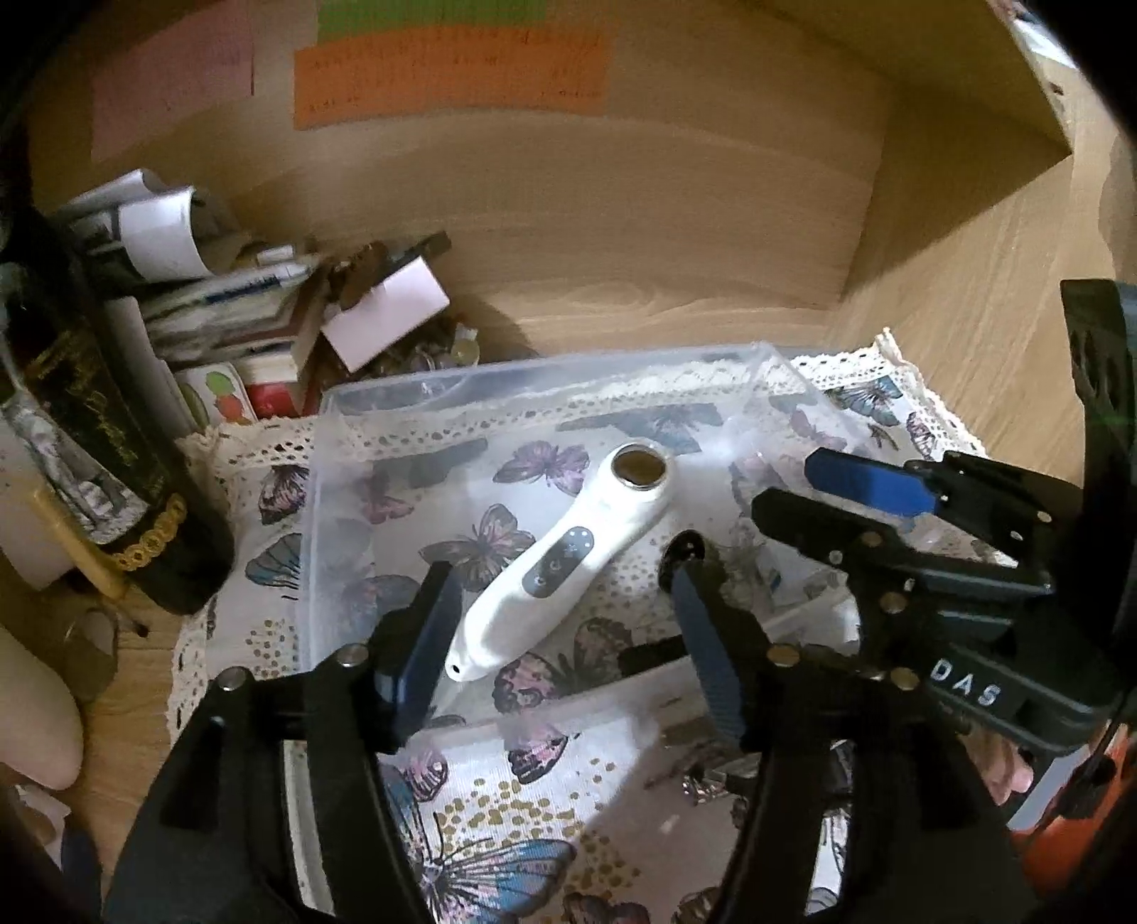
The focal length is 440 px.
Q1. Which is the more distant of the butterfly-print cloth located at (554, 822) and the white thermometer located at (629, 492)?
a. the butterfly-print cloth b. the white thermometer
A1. b

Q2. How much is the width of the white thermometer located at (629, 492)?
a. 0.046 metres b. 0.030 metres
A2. b

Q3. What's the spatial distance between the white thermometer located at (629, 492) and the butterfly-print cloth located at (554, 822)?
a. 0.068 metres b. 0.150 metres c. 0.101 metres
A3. b

